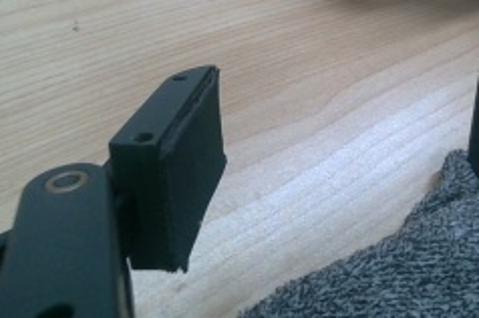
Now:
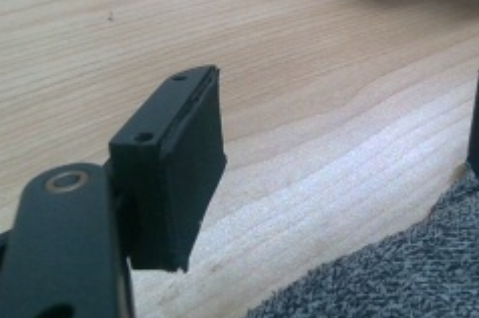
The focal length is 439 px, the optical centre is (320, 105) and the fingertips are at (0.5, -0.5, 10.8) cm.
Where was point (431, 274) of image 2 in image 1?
[401, 290]
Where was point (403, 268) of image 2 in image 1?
[372, 285]
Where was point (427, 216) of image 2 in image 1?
[400, 228]
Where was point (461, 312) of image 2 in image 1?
out of view
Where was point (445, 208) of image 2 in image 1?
[418, 219]
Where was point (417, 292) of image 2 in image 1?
[386, 310]
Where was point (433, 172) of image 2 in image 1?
[408, 180]
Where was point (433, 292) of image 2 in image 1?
[403, 309]
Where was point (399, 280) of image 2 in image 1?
[367, 298]
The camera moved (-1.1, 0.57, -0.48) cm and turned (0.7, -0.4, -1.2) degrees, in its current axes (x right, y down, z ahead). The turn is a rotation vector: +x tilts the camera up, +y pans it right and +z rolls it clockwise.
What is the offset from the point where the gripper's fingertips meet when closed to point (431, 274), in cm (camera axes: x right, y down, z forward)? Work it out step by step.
Same point in image 1: (401, 290)
Lens distortion: small
Without the rotation = (401, 290) rotated by (-0.7, 0.4, 1.2) degrees = (401, 298)
Parallax in x = 401 - 431 = -30 px
Pixels from centre = 401 - 320 = 81 px
Depth = (focal length * move right - pixels from centre * move ahead) / parallax = (439 * (-1.1) - 81 * (-0.48)) / (-30) = (-482.9 - (-38.88)) / (-30) = -444.02 / (-30) = 14.8 cm
Right of the camera = (x - centre x) * depth / focal length = (431 - 320) * 14.8 / 439 = 3.7 cm
Down from the camera = (y - centre y) * depth / focal length = (274 - 105) * 14.8 / 439 = 5.7 cm
Offset = (right, down, depth) - fingertips = (3.7, 5.7, 14.8) - (0.5, -0.5, 10.8) = (3.2, 6.2, 4.0) cm
Between the fingers? no
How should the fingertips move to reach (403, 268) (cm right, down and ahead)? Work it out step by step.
Same point in image 1: (372, 285)
Lens distortion: small
Without the rotation = (372, 285) rotated by (-0.7, 0.4, 1.2) degrees = (372, 293)
Parallax in x = 372 - 403 = -31 px
Pixels from centre = 372 - 320 = 52 px
Depth = (focal length * move right - pixels from centre * move ahead) / parallax = (439 * (-1.1) - 52 * (-0.48)) / (-31) = (-482.9 - (-24.96)) / (-31) = -457.94 / (-31) = 14.8 cm
Right of the camera = (x - centre x) * depth / focal length = (403 - 320) * 14.8 / 439 = 2.8 cm
Down from the camera = (y - centre y) * depth / focal length = (268 - 105) * 14.8 / 439 = 5.5 cm
Offset = (right, down, depth) - fingertips = (2.8, 5.5, 14.8) - (0.5, -0.5, 10.8) = (2.3, 6.0, 4.0) cm
Between the fingers? no
